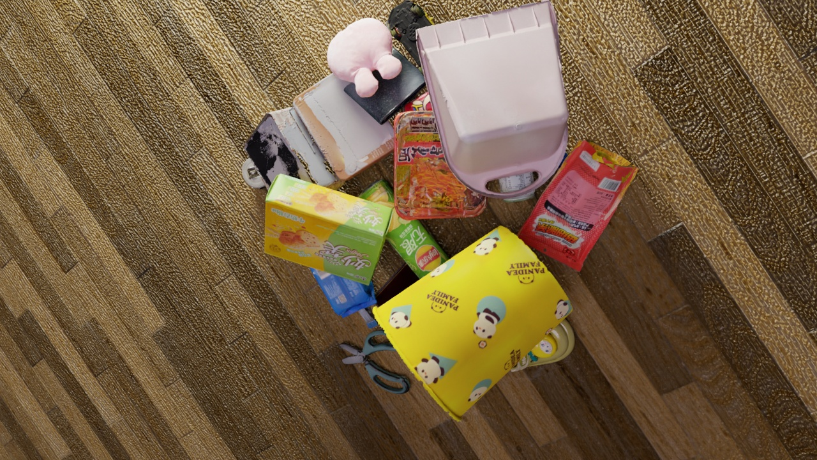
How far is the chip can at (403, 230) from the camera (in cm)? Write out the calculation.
Opposite edges: (368, 187), (434, 269)
Real size across the line of sight ≈ 19.4 cm
Size in the image = sqrt((434 - 368)^2 + (269 - 187)^2) = 105 px
Focal length ≈ 590 px
Distance = focal length * real size / size in the image = 590 * 19.4 / 105 = 109.0 cm
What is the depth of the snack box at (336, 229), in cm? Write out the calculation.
Opposite edges: (264, 207), (384, 244)
Real size across the line of sight ≈ 22.0 cm
Size in the image = sqrt((384 - 264)^2 + (244 - 207)^2) = 126 px
Distance = focal length * real size / size in the image = 590 * 22.0 / 126 = 103.0 cm
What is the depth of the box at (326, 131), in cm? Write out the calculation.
Opposite edges: (249, 185), (365, 110)
Real size across the line of sight ≈ 25.3 cm
Size in the image = sqrt((365 - 249)^2 + (185 - 110)^2) = 138 px
Distance = focal length * real size / size in the image = 590 * 25.3 / 138 = 108.2 cm
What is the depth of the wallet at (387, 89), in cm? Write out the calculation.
Opposite edges: (361, 108), (411, 63)
Real size across the line of sight ≈ 11.6 cm
Size in the image = sqrt((411 - 361)^2 + (108 - 63)^2) = 67 px
Distance = focal length * real size / size in the image = 590 * 11.6 / 67 = 102.1 cm
